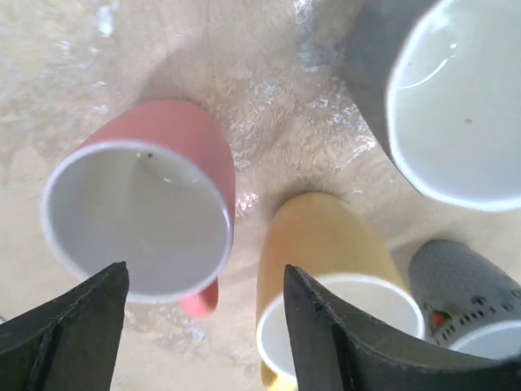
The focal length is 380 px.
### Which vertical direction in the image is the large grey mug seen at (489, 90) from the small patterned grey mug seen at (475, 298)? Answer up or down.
up

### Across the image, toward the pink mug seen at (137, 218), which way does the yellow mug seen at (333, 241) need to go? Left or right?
left

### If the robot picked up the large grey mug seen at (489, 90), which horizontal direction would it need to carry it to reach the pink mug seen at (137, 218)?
left

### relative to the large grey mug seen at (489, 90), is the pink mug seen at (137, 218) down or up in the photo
down

